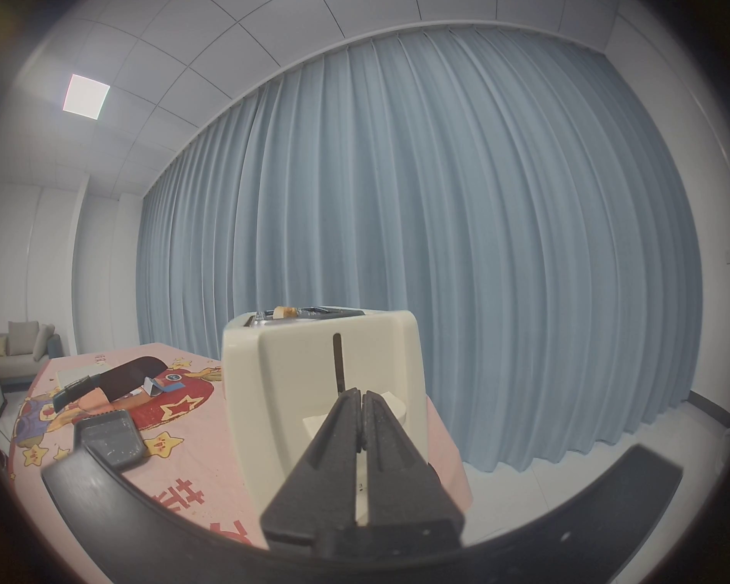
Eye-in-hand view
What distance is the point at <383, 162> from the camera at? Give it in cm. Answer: 83.8 centimetres
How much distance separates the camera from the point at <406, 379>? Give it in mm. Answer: 115 millimetres
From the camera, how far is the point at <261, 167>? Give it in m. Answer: 1.011 metres
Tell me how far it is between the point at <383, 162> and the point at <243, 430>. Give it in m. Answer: 1.030 metres
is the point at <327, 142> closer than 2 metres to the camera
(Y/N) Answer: Y
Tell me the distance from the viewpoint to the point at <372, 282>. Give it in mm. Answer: 880 millimetres
